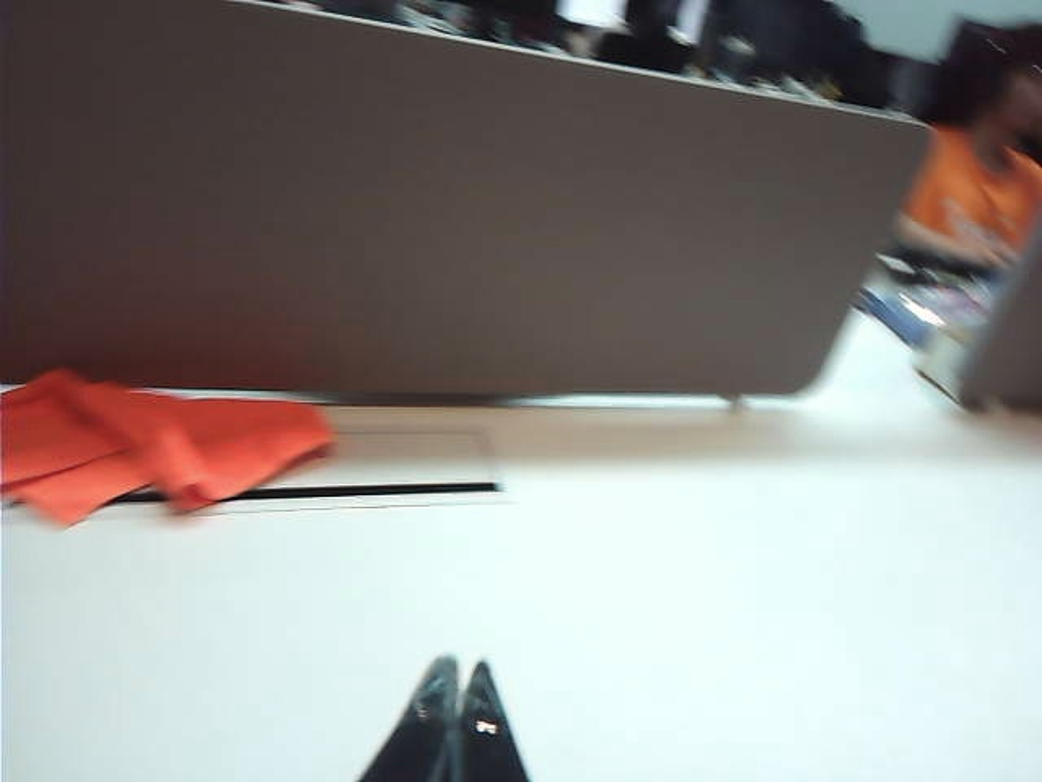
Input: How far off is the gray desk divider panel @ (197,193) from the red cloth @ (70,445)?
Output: 9.0 in
